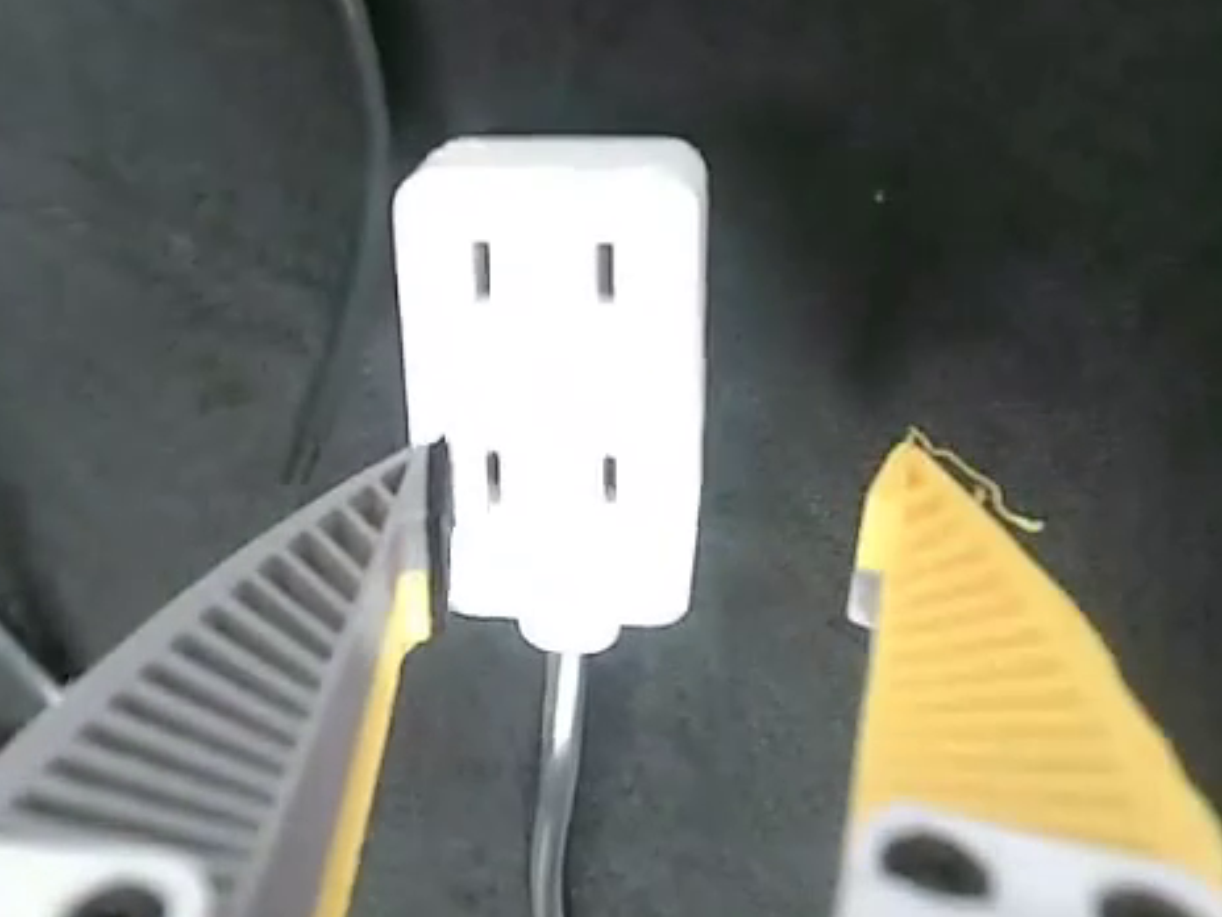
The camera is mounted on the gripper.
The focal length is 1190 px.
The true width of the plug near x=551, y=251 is 0.033 m.
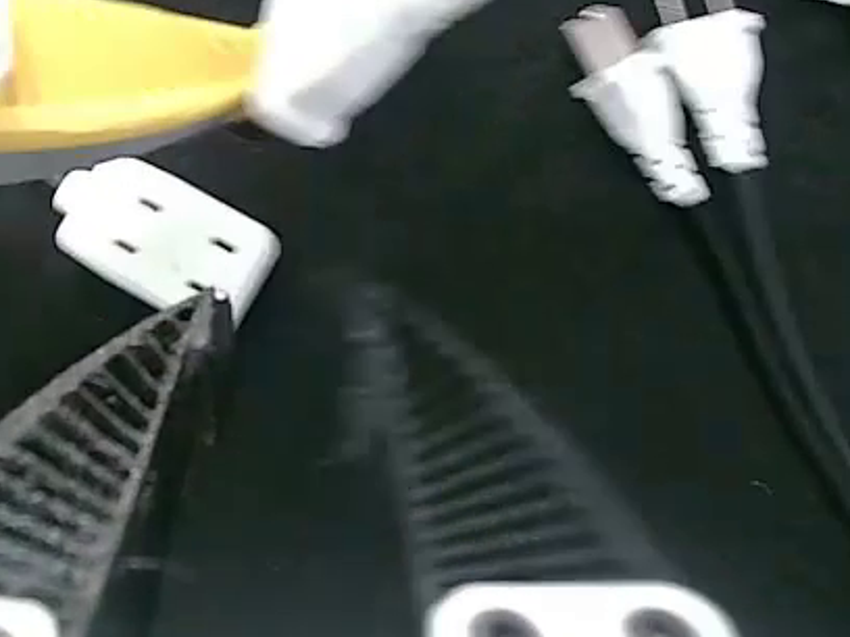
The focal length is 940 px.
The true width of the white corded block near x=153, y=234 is 0.031 m.
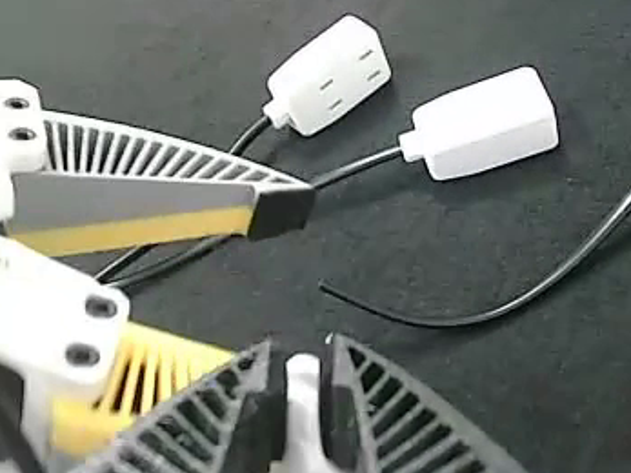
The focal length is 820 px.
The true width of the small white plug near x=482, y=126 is 0.035 m.
